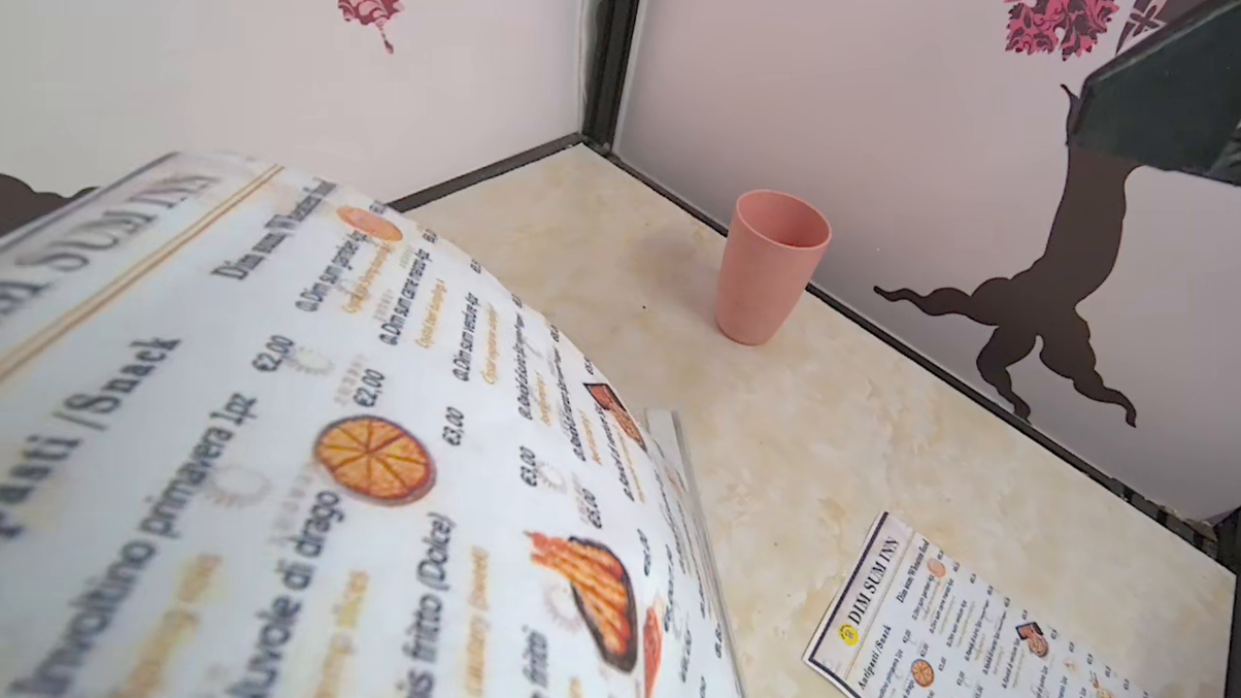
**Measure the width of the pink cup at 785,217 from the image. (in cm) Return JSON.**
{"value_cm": 6.9}

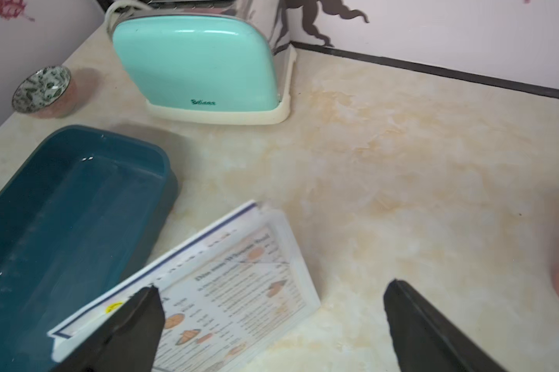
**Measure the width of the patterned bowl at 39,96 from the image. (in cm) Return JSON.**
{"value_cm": 13.1}

